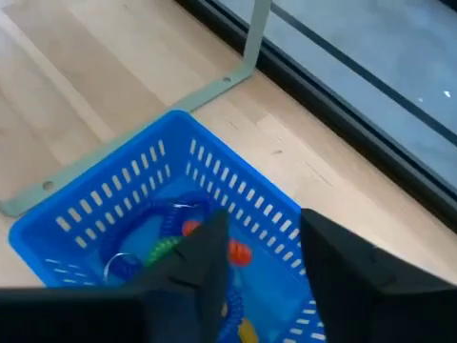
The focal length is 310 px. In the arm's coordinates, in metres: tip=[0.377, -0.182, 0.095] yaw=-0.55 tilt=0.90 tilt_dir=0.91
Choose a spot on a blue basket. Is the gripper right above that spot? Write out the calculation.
Blue basket: at (173, 161)
Spot straight below the gripper: (232, 281)
Offset right in the picture ~ -0.044 m
Offset up in the picture ~ 0.072 m
Picture right, in the arm's axes = (cos(yaw), sin(yaw)) = (cos(-0.55), sin(-0.55)) = (0.853, -0.523)
Picture up, in the arm's axes = (-sin(yaw), cos(yaw)) = (0.523, 0.853)
Move = offset right * picture right + offset up * picture up = -0.044 * (0.853, -0.523) + 0.072 * (0.523, 0.853) = (0.000, 0.084) m
Target = tip + move = (0.377, -0.182) + (0.000, 0.084) = (0.377, -0.098) m
Distance to move = sqrt(0.000**2 + 0.084**2) = 0.084 m
Lined up (within 0.02 m)? 0.084 >= 0.02, so no
